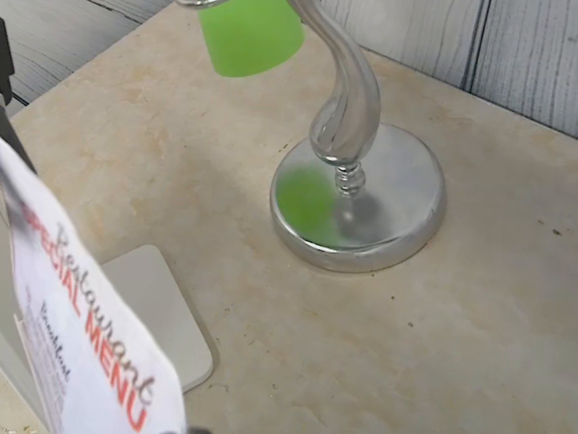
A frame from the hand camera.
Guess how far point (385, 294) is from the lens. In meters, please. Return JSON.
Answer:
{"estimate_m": 0.411}
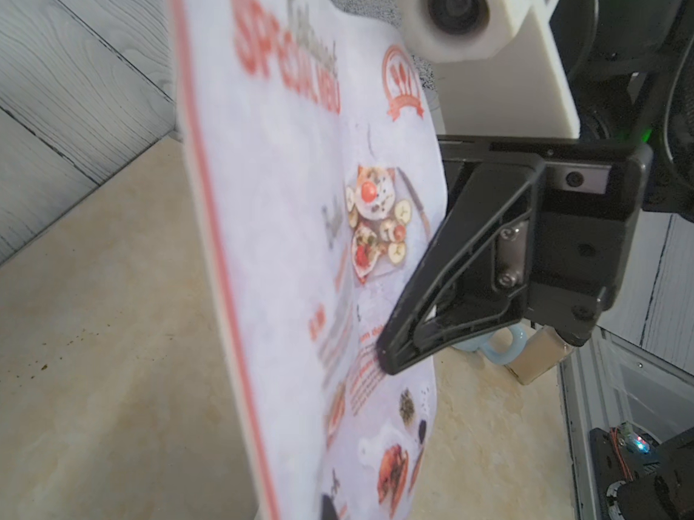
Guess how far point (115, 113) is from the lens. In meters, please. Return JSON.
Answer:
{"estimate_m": 0.502}
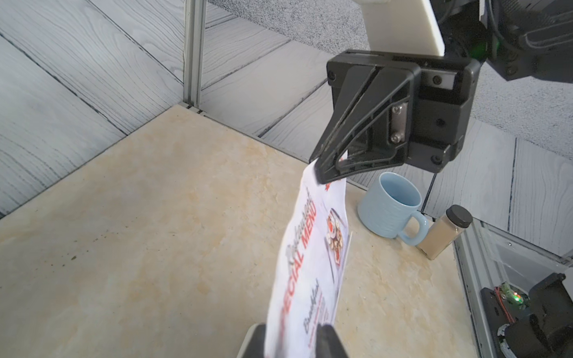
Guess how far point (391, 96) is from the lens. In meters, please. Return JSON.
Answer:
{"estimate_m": 0.159}
